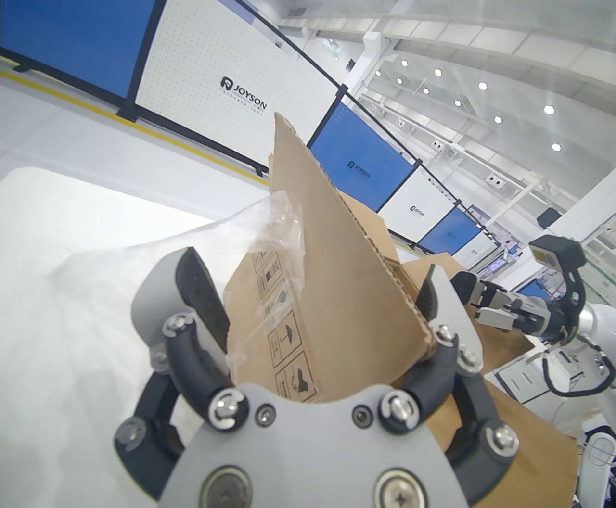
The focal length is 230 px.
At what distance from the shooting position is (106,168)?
4.081 feet

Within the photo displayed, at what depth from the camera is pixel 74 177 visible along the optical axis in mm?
1075

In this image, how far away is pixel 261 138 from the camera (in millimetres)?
2159

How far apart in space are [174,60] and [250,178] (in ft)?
3.342

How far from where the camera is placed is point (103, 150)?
132.0 cm

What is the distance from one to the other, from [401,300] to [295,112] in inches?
94.59

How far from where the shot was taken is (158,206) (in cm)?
40.6

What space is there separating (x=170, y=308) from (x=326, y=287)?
0.079 metres

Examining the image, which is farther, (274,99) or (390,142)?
(390,142)

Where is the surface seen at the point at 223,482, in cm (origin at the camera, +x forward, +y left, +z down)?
(5.0, 2.1, 5.3)

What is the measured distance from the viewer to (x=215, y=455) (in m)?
0.052

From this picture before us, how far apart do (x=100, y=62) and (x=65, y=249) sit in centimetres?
214.4

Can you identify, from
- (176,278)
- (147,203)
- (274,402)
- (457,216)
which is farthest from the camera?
(457,216)

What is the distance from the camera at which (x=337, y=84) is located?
2.031 m

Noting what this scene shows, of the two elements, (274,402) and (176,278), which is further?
(176,278)

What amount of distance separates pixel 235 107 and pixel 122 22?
0.876m

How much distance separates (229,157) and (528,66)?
6030 mm

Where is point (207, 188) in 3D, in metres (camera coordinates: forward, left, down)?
(1.694, 0.794, -0.488)

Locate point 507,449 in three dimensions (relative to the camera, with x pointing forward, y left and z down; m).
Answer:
(0.057, -0.054, 0.055)

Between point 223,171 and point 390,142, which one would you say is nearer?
point 223,171

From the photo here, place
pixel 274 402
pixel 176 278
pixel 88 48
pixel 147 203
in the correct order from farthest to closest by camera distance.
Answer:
pixel 88 48, pixel 147 203, pixel 176 278, pixel 274 402

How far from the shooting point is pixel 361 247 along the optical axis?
11.0cm

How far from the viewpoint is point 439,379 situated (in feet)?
0.225
